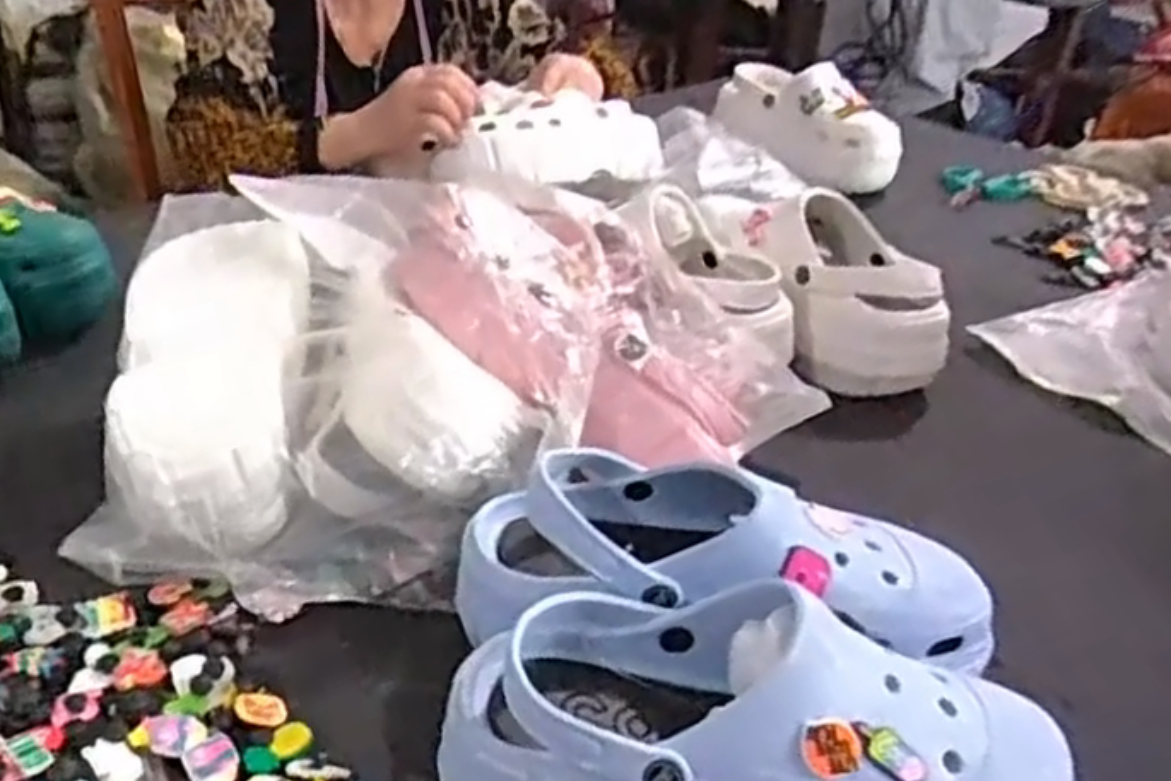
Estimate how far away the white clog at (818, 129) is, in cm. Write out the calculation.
Opposite edges: (733, 71), (895, 176)
Physical size: about 23.2 cm
Size in pixels = sqrt((895 - 733)^2 + (176 - 71)^2) = 193 px
Focal length: about 1100 px
Distance = focal length * physical size / size in pixels = 1100 * 23.2 / 193 = 132.2 cm
